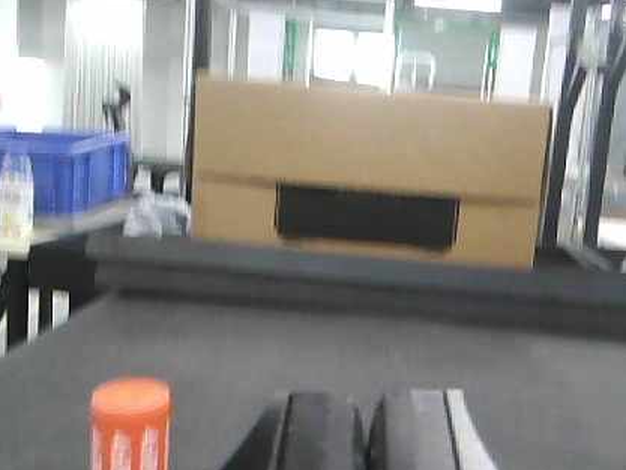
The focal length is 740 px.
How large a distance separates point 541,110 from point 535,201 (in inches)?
4.70

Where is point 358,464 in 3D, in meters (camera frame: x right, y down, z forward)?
(0.006, 0.029, 0.093)

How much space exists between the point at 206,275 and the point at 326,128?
239mm

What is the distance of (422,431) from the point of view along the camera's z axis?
98mm

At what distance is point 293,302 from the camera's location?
3.079 feet

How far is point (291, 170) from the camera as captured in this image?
3.063ft

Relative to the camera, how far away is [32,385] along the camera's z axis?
65.7 cm

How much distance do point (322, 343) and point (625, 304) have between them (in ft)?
1.240

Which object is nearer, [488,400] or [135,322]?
[488,400]

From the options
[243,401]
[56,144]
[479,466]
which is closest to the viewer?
[479,466]

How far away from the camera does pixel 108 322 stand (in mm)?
854

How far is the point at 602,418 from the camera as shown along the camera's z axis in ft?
2.129

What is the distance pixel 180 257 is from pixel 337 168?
0.736 ft

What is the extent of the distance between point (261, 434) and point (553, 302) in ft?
2.812

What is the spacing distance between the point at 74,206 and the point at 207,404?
38.50 inches

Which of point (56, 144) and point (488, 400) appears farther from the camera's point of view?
point (56, 144)

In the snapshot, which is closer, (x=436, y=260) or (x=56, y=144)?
(x=436, y=260)

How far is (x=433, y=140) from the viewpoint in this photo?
0.915 metres

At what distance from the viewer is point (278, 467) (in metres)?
0.090

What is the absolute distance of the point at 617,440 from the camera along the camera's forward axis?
1.990 feet

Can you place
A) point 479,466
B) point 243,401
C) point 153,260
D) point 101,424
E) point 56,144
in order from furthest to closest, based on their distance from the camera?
point 56,144 → point 153,260 → point 243,401 → point 101,424 → point 479,466

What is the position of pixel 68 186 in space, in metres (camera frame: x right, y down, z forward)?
(-0.474, -0.094, 1.479)

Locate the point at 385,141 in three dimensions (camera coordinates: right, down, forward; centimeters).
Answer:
(9.0, -11.6, 92.0)
